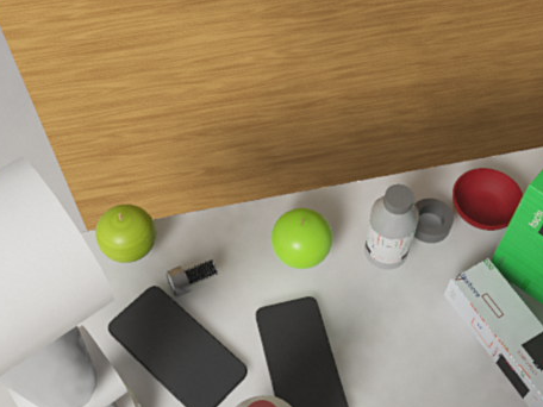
The depth of the bolt at pixel column 189, row 276 is 0.83 metres.
The image puts point column 174, row 205 at a depth of 1.50 metres.
From where the picture was taken, point column 149, row 299 is about 0.83 metres away.
